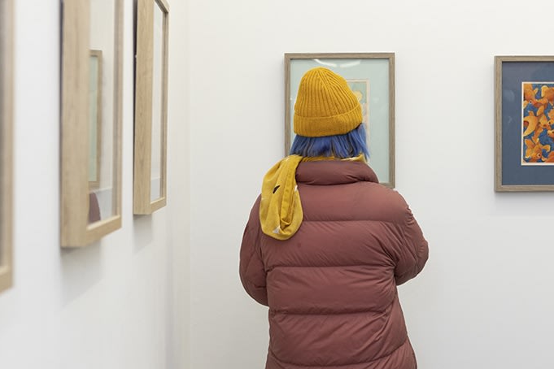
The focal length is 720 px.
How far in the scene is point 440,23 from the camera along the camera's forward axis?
271 centimetres

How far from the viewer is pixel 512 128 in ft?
8.83

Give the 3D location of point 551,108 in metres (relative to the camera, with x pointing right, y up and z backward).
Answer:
(1.03, 0.29, -2.69)

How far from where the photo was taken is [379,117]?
2676 millimetres

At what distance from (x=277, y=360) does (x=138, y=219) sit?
635 millimetres

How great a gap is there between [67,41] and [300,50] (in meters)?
1.81

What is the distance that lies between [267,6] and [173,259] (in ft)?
3.40

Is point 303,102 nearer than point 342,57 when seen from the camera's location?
Yes

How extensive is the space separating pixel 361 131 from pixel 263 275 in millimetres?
499

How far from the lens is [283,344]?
1972 mm

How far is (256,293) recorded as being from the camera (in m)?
2.12

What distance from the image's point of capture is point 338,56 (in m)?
2.67

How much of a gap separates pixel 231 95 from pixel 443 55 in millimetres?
820

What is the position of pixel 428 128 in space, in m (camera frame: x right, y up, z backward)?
(0.57, 0.21, -2.72)

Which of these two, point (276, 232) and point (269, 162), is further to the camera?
point (269, 162)

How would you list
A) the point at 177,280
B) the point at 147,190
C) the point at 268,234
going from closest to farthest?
the point at 147,190, the point at 268,234, the point at 177,280

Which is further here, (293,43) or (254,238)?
(293,43)

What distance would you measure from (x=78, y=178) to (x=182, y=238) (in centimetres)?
155

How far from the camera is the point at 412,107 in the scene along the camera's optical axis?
8.91 ft

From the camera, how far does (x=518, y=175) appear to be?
2.70 meters

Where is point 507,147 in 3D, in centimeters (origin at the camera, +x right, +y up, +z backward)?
(87, 14, -269)

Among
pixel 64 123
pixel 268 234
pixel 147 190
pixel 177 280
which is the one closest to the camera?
pixel 64 123

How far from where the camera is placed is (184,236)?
8.45 feet
